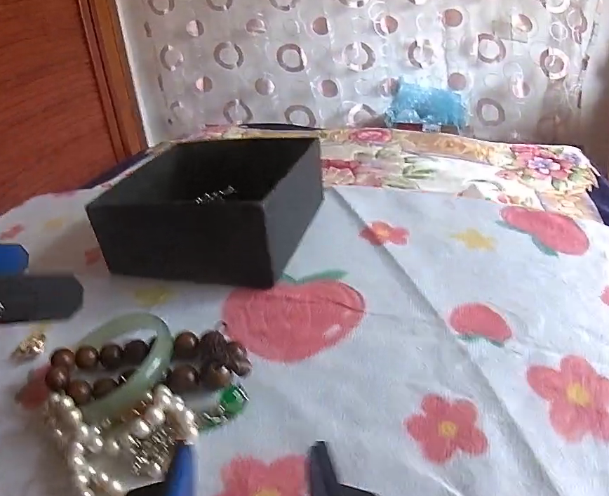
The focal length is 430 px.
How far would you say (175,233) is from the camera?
0.251 m

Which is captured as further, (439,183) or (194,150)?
(439,183)

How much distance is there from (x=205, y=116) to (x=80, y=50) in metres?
1.137

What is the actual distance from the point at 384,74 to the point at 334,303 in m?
1.979

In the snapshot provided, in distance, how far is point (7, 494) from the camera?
0.135 m

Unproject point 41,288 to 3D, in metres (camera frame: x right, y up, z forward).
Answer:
(-0.097, -0.011, 0.139)

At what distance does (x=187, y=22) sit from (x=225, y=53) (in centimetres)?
27.4

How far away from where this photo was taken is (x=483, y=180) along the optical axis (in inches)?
43.50

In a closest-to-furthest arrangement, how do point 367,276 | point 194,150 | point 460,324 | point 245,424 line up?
point 245,424 → point 460,324 → point 367,276 → point 194,150

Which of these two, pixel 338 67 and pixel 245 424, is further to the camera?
pixel 338 67

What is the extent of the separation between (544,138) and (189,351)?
2.143 metres

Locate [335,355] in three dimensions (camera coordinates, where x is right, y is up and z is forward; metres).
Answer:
(0.016, -0.052, 0.204)

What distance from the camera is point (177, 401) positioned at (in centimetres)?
16.4

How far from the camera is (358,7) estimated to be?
5.945 feet

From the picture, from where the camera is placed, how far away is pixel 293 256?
11.29 inches

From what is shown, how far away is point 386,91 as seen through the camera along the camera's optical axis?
200.7cm

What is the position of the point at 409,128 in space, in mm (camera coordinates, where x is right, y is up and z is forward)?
(462, 538, 1821)

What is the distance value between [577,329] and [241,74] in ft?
7.091

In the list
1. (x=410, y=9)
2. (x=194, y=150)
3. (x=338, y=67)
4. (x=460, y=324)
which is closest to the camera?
(x=460, y=324)

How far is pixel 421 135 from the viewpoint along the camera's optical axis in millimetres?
1358

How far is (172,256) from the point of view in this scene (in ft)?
0.858

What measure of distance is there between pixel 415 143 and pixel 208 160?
1089 millimetres

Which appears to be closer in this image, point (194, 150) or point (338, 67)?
point (194, 150)
